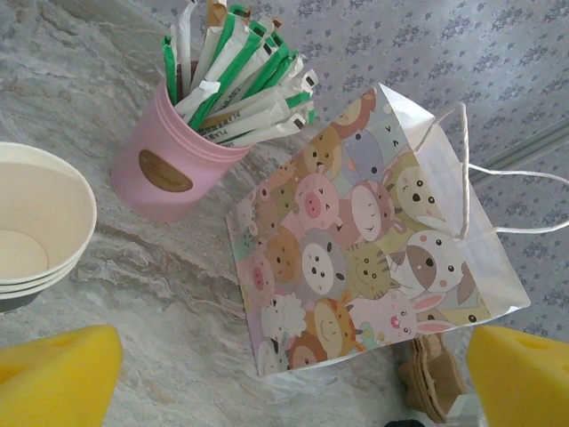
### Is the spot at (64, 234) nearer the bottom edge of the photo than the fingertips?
No

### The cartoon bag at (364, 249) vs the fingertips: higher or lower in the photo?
Higher

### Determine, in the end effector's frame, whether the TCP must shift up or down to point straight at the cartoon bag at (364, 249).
Down

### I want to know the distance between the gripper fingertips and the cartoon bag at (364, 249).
Approximately 228 mm

